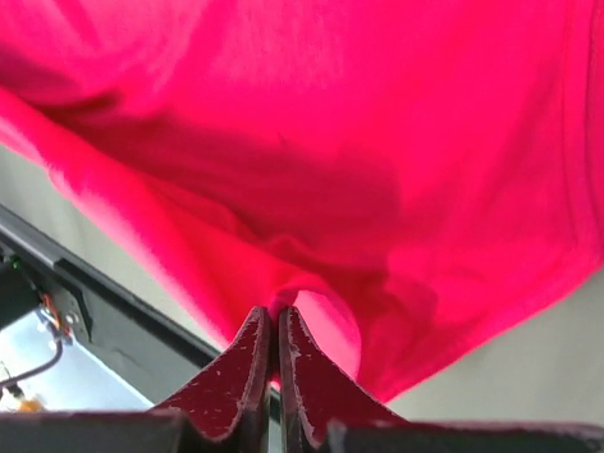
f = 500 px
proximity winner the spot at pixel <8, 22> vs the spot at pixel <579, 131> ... spot at pixel <579, 131>
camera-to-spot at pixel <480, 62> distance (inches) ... 6.3
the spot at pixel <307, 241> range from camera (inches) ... 9.3
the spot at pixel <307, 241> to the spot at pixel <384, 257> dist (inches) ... 1.5
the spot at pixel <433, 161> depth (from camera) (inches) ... 7.3
